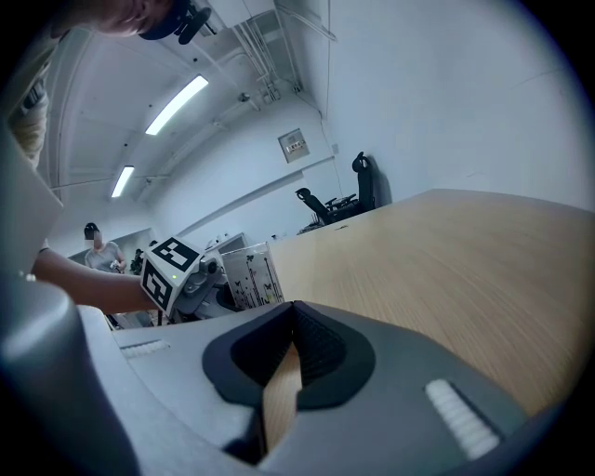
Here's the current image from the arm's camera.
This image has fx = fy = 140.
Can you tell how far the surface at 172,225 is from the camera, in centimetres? Around 341.7 centimetres.
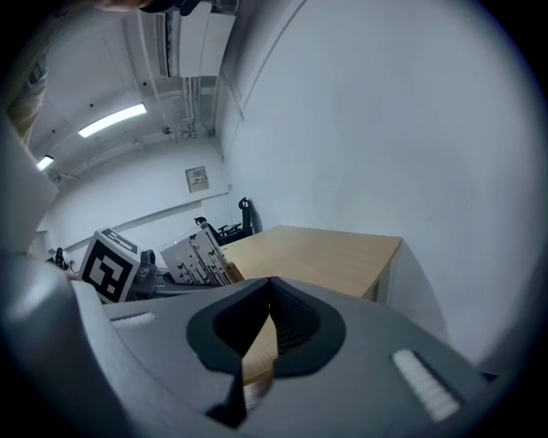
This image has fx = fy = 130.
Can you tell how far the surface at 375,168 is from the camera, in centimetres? Around 40.4 centimetres.
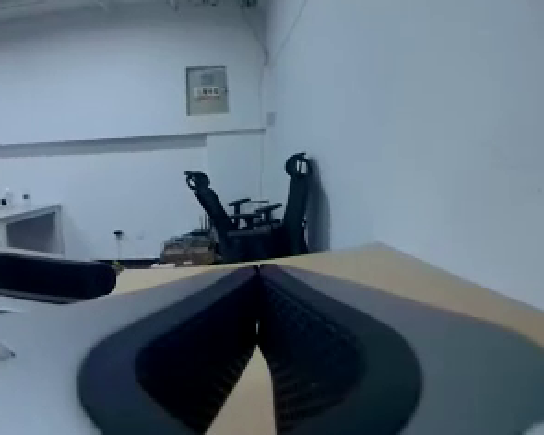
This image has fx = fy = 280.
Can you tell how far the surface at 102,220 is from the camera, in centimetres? Around 286.4 centimetres.
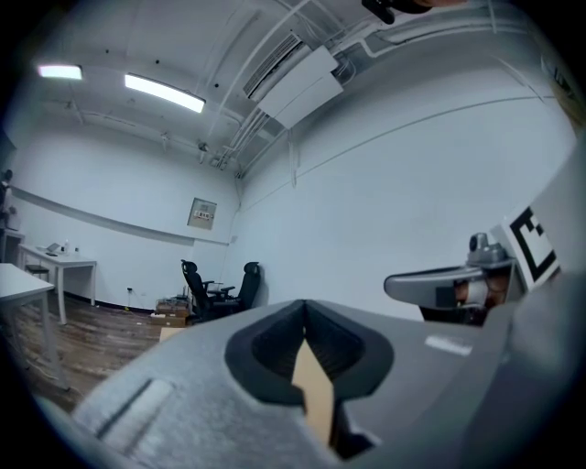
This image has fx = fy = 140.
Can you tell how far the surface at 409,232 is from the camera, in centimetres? Around 66.7 centimetres.
